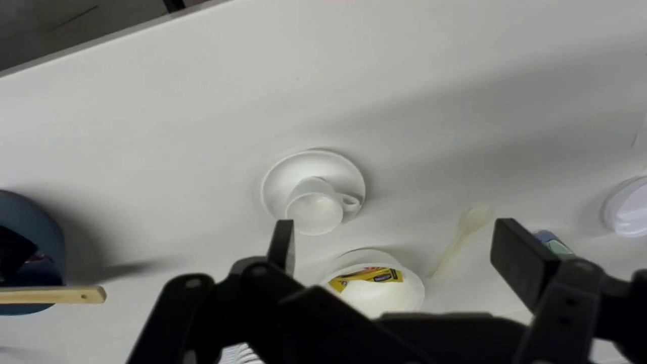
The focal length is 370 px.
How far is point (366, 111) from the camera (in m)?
0.384
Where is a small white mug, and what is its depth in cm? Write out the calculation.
Position in the image: (317, 206)
Endpoints: (289, 193), (340, 222)
Size in the image = sqrt((340 - 289)^2 + (222 - 193)^2) = 59 px
Physical size ≈ 6.7 cm
Depth = focal length * physical size / size in the image = 370 * 6.7 / 59 = 42.0 cm
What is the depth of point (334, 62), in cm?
35.1
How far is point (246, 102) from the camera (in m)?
0.372
